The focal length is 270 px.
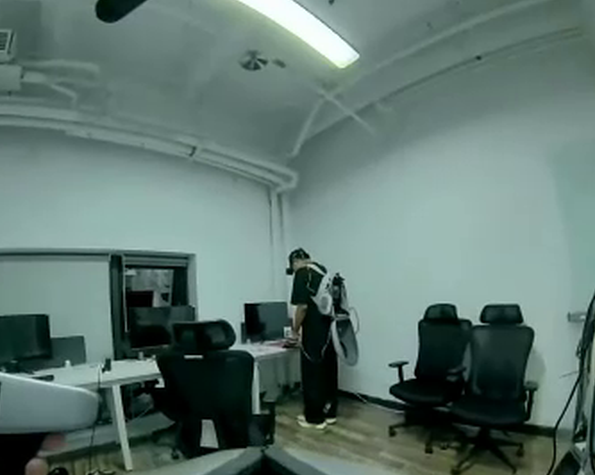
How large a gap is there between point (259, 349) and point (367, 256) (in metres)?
1.567

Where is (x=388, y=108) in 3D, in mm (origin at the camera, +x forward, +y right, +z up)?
(3076, 1024, 1479)

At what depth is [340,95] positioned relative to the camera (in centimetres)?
324.0

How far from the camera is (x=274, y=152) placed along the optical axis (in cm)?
388.6

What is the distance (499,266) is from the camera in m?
2.137

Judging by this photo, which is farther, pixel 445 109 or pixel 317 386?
pixel 445 109

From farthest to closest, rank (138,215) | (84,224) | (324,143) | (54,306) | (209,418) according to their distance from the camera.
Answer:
(324,143), (138,215), (84,224), (54,306), (209,418)

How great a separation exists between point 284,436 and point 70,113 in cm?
339.8

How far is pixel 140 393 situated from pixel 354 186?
11.226 feet

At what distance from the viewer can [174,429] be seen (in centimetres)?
195.2

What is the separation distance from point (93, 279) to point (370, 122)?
3.453 m

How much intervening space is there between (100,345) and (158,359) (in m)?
1.497

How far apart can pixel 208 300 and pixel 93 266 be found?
4.047 ft

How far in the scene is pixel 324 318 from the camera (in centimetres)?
230.4

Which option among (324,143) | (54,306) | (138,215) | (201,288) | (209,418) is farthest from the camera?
(324,143)

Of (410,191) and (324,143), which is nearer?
(410,191)

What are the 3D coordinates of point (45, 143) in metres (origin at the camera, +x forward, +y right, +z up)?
(1.965, -2.258, 1.057)

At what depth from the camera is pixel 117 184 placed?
2.391m

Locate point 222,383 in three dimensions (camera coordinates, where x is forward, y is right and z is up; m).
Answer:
(1.076, -0.338, -0.656)

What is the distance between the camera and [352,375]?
2.913 meters

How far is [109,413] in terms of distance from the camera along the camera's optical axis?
2043 millimetres

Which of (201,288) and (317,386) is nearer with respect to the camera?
(317,386)

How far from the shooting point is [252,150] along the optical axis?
3.527 metres
